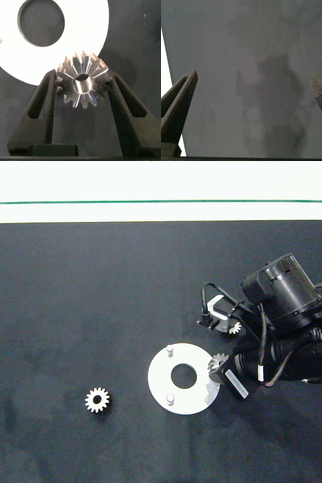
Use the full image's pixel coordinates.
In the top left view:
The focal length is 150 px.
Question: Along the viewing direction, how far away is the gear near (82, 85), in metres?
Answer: 0.116 metres.

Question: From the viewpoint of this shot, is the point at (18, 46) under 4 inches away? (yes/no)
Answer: No.

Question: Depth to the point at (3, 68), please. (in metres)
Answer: 0.165 metres.

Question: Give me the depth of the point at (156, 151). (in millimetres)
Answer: 66 millimetres.

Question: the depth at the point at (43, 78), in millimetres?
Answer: 103 millimetres.

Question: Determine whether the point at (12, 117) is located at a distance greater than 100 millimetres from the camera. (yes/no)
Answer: Yes.

